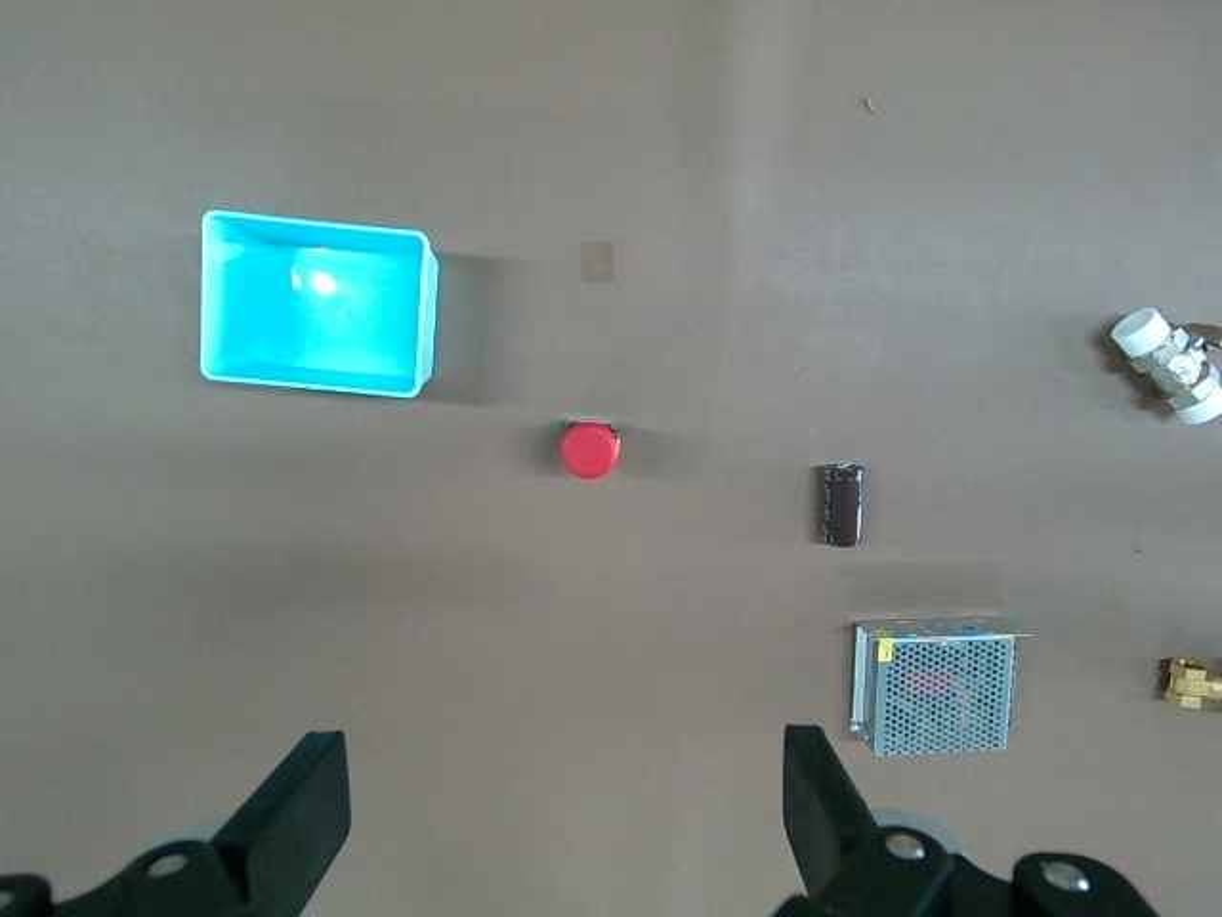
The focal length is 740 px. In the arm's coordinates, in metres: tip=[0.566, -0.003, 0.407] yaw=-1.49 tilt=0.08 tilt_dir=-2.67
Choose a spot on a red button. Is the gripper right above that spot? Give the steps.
Red button: at (590, 447)
Spot straight below the gripper: (586, 474)
Offset right in the image ~ 0.004 m
Offset up in the image ~ 0.018 m
Image right, in the arm's axes = (cos(yaw), sin(yaw)) = (cos(-1.49), sin(-1.49)) = (0.081, -0.997)
Image up, in the arm's axes = (-sin(yaw), cos(yaw)) = (0.997, 0.081)
Move = offset right * image right + offset up * image up = 0.004 * (0.081, -0.997) + 0.018 * (0.997, 0.081) = (0.018, -0.003) m
Goal = tip + move = (0.566, -0.003) + (0.018, -0.003) = (0.584, -0.006) m
Distance to move = sqrt(0.018**2 + (-0.003)**2) = 0.018 m
Lined up (within 0.02 m)? 0.018 < 0.02, so yes
